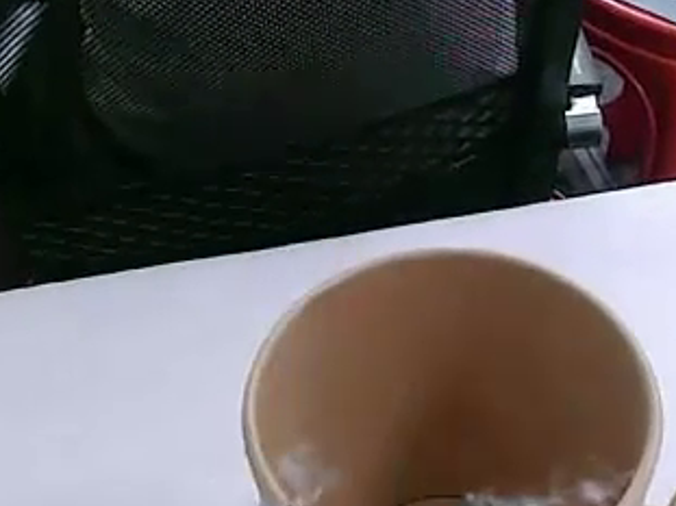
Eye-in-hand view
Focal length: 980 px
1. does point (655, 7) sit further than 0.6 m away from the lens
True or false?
True
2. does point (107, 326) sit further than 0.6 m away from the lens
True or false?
False
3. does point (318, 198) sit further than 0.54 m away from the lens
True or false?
True
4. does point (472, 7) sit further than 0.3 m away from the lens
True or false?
True
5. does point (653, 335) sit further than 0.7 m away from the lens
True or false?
False
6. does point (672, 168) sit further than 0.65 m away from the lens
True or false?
True
